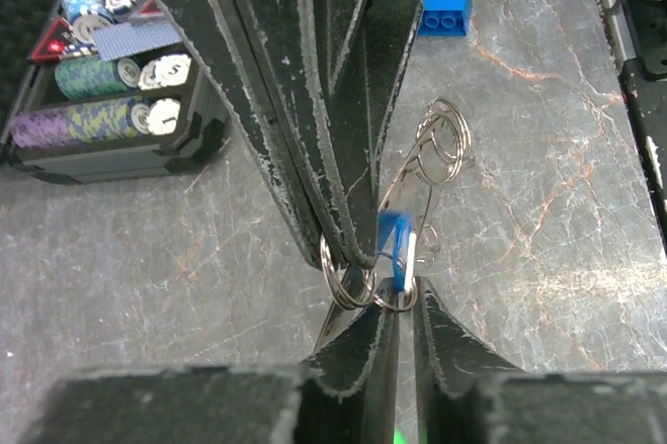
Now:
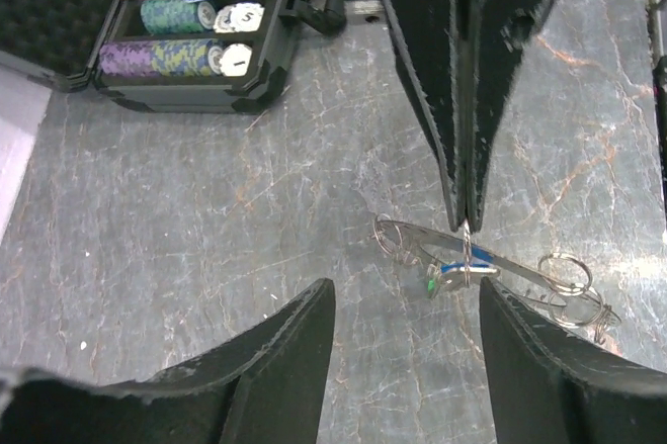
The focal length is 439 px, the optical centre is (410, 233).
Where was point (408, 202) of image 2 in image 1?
hidden
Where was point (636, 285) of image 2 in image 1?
[640, 316]
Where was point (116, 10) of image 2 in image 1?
[32, 78]
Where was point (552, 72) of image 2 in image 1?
[511, 90]
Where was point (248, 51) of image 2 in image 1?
[176, 105]
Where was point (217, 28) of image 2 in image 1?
[142, 85]
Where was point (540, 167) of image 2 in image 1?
[513, 194]
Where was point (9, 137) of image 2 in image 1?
out of view
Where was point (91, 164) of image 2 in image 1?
[14, 249]
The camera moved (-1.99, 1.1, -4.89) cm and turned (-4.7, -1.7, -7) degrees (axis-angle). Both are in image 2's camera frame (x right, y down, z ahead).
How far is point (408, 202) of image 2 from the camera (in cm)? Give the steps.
In image 1: hidden, so can't triangulate
Depth ≈ 41.5 cm
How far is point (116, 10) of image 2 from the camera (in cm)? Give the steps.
In image 1: (32, 78)
Lens distortion: small
Without the rotation = (32, 78) rotated by (4.7, 1.7, 7) degrees = (65, -5)
Parallax in x = 65 - 116 = -51 px
Pixels from centre = 65 - 410 = -345 px
Depth = (focal length * move right - pixels from centre * move ahead) / parallax = (439 * (-1.99) - (-345) * (-4.89)) / (-51) = (-873.61 - 1687.05) / (-51) = -2560.66 / (-51) = 50.2 cm
